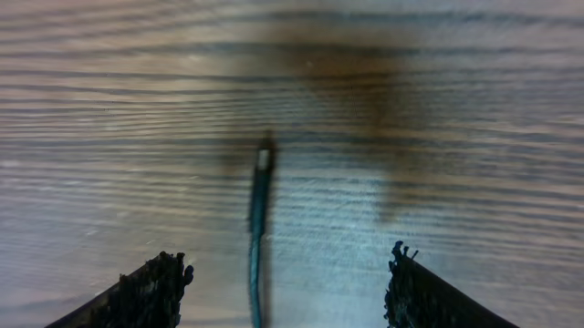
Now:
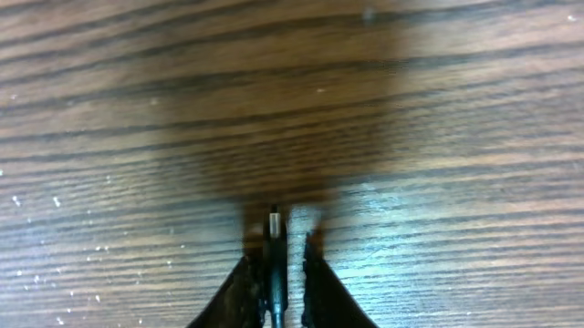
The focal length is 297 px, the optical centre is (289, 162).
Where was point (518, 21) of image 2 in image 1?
[454, 30]
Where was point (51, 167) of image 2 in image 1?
[114, 98]
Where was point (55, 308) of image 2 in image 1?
[89, 218]
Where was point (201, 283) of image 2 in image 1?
[202, 213]
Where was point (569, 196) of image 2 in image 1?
[499, 178]
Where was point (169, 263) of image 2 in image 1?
[181, 191]
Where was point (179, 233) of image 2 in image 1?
[193, 165]
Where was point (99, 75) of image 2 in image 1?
[162, 35]
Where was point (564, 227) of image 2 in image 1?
[496, 206]
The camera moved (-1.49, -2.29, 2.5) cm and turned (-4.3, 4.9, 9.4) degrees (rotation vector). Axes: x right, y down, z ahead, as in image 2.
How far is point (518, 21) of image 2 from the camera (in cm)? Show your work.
Match in image 1: (454, 30)
Lens distortion: small
With the camera's turn undone = (454, 30) rotated by (4.3, -4.9, -9.4) degrees = (403, -15)
Disparity in x = 403 - 518 = -115 px
Pixels from centre = 403 - 289 = 114 px
Depth = (focal length · move right - pixels from centre · move ahead) / disparity = (297 · (-1.49) - 114 · 2.5) / (-115) = (-442.53 - 285) / (-115) = -727.53 / (-115) = 6.3 cm
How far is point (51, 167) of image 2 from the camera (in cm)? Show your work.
Match in image 1: (114, 98)
Lens distortion: small
With the camera's turn undone = (114, 98) rotated by (4.3, -4.9, -9.4) degrees = (64, 104)
Disparity in y = 104 - 167 = -63 px
Pixels from centre = 104 - 162 = -58 px
Depth = (focal length · move down - pixels from centre · move ahead) / disparity = (297 · (-2.29) - (-58) · 2.5) / (-63) = (-680.13 - (-145)) / (-63) = -535.13 / (-63) = 8.5 cm
